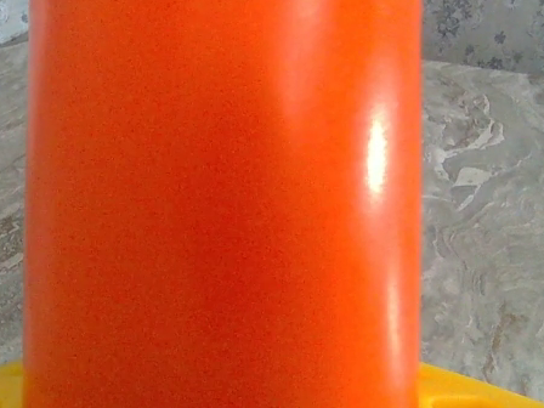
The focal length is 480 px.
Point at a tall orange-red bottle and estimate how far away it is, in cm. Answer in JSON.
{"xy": [225, 145], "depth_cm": 4.4}
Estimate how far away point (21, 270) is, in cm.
27.8
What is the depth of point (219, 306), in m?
0.045
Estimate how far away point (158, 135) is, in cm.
4.4
